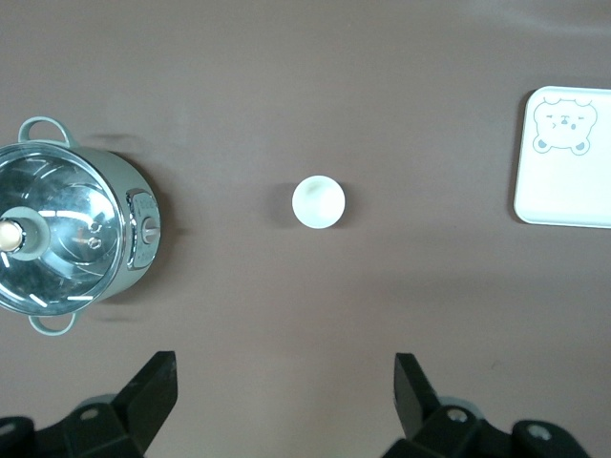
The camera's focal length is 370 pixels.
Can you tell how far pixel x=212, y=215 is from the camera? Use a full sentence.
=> From where the picture was taken, pixel x=212, y=215 is about 633 mm away.
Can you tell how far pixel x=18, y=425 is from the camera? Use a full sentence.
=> From where the picture was taken, pixel x=18, y=425 is about 111 mm away.
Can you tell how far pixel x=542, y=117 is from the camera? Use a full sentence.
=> From where the picture was taken, pixel x=542, y=117 is about 597 mm away.
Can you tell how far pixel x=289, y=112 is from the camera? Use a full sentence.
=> From where the picture was taken, pixel x=289, y=112 is about 611 mm away.
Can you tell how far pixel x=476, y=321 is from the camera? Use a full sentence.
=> From where the picture was taken, pixel x=476, y=321 is about 642 mm away.
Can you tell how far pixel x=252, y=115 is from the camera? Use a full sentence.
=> From where the picture was taken, pixel x=252, y=115 is about 613 mm away.
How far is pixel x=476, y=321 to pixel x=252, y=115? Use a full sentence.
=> A straight line from pixel x=476, y=321 to pixel x=252, y=115 would be 521 mm long.
